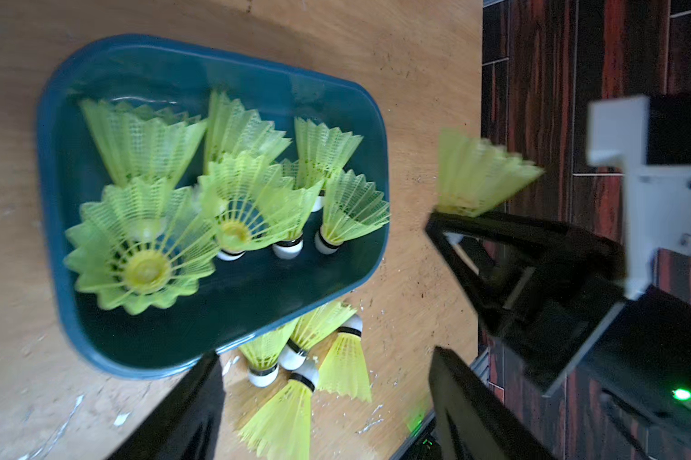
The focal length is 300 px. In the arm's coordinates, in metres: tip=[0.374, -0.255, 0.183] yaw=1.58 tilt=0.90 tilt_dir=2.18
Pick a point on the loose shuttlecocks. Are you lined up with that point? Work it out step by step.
Loose shuttlecocks: at (292, 406)
Spot straight below the gripper: (188, 290)
Error right in the picture ≈ 0.111 m
Error up in the picture ≈ -0.134 m
Picture right, in the arm's axes = (cos(yaw), sin(yaw)) = (cos(1.58), sin(1.58)) = (-0.009, 1.000)
Picture up, in the arm's axes = (-sin(yaw), cos(yaw)) = (-1.000, -0.009)
Move = error right × picture right + error up × picture up = 0.111 × (-0.009, 1.000) + (-0.134) × (-1.000, -0.009) = (0.133, 0.112) m
New position = tip + move = (0.374, -0.255) + (0.133, 0.112) = (0.507, -0.143) m
Length of the move = √(0.133² + 0.112²) = 0.174 m
Lined up (within 0.02 m)? 0.174 ≥ 0.02, so no
